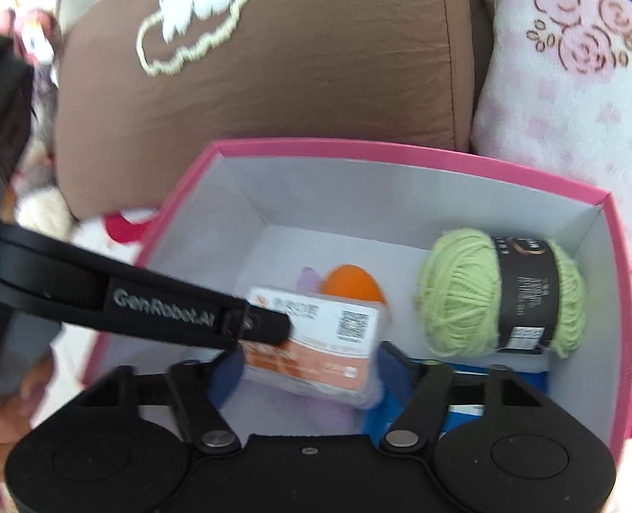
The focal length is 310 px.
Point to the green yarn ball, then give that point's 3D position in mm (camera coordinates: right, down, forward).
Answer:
(496, 294), at (99, 19, 148)

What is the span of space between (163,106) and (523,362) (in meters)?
0.354

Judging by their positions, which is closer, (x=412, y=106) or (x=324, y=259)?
(x=412, y=106)

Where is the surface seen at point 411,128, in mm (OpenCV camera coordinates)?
(62, -83, 183)

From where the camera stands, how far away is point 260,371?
0.531 feet

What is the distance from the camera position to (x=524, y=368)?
17.1 centimetres

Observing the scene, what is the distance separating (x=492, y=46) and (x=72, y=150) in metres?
0.519

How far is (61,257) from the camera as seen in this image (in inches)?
2.16

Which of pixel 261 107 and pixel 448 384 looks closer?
pixel 448 384

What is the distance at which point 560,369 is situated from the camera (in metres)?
0.148

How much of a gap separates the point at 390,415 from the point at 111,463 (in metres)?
0.168

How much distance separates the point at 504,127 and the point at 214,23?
0.210 m

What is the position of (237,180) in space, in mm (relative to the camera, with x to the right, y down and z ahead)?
(-66, -65, 255)

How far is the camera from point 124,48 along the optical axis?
0.221 metres

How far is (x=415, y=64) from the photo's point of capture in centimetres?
15.3

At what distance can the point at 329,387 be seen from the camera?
15.1cm

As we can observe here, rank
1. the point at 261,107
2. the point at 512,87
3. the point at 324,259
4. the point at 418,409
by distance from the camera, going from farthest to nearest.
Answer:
the point at 324,259
the point at 261,107
the point at 512,87
the point at 418,409

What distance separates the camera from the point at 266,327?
0.429 feet
